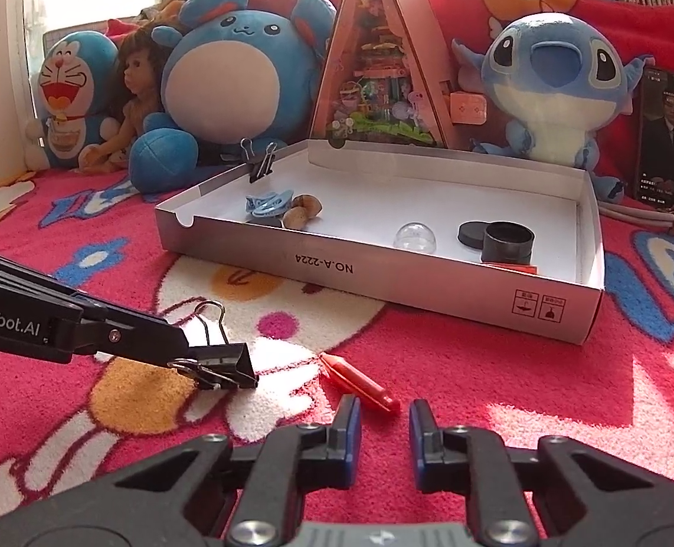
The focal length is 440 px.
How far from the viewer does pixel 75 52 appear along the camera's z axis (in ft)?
1.81

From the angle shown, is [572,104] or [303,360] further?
[572,104]

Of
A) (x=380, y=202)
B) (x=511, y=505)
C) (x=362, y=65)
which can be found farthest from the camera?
(x=362, y=65)

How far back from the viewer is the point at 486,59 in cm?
39.3

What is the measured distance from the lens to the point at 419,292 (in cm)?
23.3

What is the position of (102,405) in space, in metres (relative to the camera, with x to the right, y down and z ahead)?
(-0.117, 0.062, 0.187)

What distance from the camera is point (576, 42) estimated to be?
0.32 m

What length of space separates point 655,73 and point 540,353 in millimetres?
397

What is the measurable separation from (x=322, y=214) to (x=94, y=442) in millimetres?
249

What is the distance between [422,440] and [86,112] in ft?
2.44

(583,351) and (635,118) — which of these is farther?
(635,118)

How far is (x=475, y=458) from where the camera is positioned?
0.08m

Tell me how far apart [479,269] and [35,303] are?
0.19 metres

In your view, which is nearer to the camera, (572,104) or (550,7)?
(572,104)

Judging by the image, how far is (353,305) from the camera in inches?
9.80

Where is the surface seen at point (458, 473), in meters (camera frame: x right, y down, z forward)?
(0.027, 0.045, 0.090)

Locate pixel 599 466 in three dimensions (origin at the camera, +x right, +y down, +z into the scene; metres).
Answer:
(0.052, 0.038, 0.070)

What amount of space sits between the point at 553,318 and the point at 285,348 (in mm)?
137

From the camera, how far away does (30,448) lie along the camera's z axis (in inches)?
6.30

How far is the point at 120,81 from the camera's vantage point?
0.57 m

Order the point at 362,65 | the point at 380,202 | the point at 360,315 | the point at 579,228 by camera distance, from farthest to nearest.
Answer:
1. the point at 362,65
2. the point at 380,202
3. the point at 579,228
4. the point at 360,315

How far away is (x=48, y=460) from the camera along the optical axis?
155mm

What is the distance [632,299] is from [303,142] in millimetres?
367
